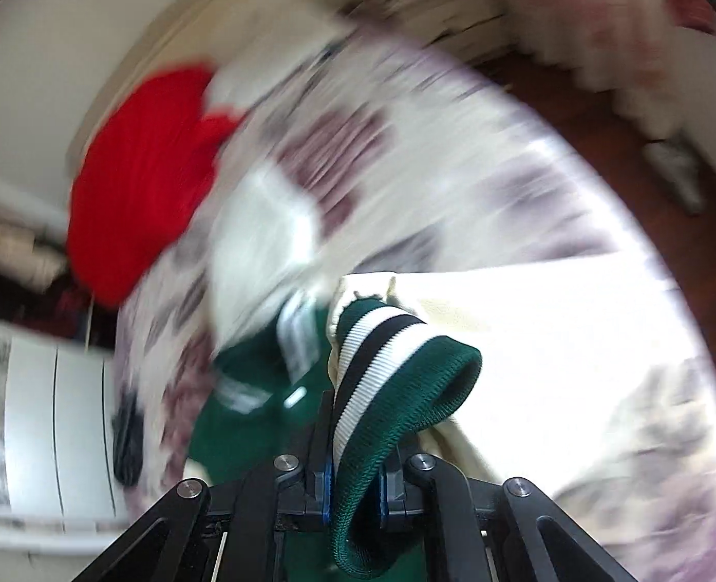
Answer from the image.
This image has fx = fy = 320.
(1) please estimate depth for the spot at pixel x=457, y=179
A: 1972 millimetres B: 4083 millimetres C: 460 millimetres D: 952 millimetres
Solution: C
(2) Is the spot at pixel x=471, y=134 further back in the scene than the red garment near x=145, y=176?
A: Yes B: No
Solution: B
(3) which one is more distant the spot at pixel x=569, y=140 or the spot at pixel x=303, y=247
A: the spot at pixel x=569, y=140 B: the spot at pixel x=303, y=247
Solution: A
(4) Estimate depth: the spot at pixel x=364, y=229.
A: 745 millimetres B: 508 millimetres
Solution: B
